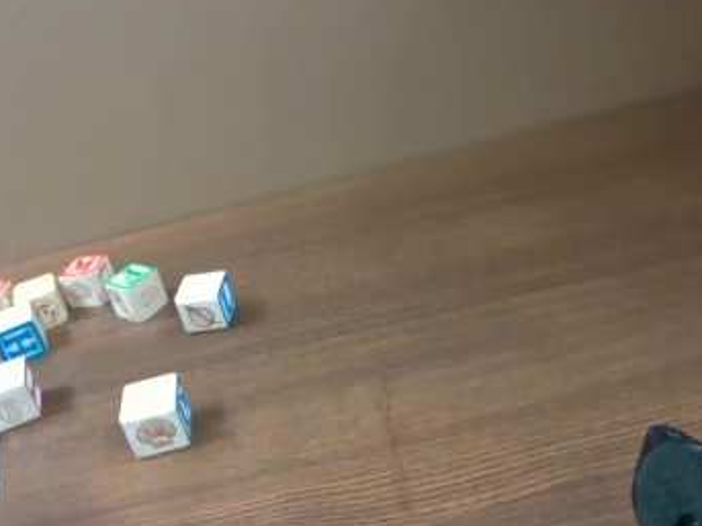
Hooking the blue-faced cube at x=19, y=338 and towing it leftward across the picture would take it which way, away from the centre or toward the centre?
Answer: Away from the centre.
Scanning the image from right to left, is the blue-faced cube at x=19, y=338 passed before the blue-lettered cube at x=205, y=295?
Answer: No.
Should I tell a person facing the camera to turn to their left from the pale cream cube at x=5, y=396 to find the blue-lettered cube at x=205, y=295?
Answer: Yes.
